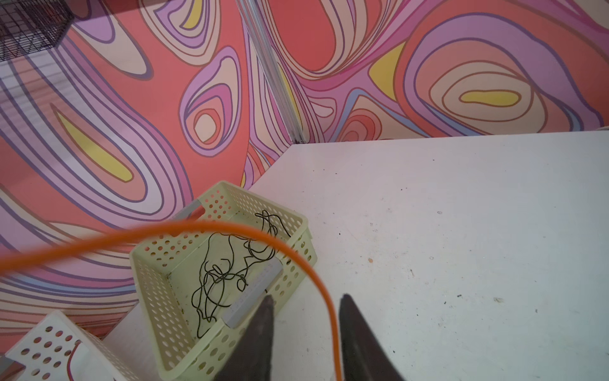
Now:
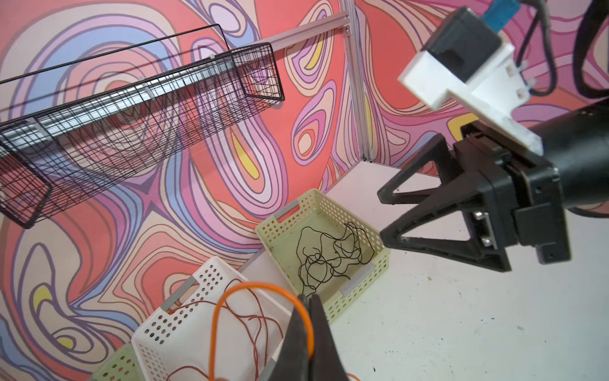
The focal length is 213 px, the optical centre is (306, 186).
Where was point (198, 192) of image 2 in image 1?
[2, 215]
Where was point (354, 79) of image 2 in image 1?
[261, 46]
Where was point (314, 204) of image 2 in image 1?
[227, 202]
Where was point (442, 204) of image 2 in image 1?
moved
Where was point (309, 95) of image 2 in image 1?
[197, 63]
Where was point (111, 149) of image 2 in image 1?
out of view
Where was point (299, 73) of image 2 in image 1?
[172, 33]
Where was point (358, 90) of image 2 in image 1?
[268, 60]
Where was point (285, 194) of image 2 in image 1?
[187, 198]
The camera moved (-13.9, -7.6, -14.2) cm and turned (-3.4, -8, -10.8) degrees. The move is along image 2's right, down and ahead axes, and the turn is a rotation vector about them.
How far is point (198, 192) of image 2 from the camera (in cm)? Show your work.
In image 1: (2, 215)
Lens distortion: small
With the camera's turn undone = (2, 215) rotated by (3.4, 8, 10.8) degrees = (78, 153)
Parallax in x = 78 − 198 = -120 px
Pixels from centre = 78 − 306 = -228 px
Depth = (focal length × move right − pixels from centre × move ahead) ÷ parallax = (213 × (-13.9) − (-228) × (-14.2)) ÷ (-120) = (-2960.7 − 3237.6) ÷ (-120) = -6198.3 ÷ (-120) = 51.7 cm
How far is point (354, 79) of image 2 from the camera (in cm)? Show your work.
In image 1: (261, 46)
Lens distortion: small, but non-square pixels can throw off triangulation
Depth by eye ≈ 73.2 cm
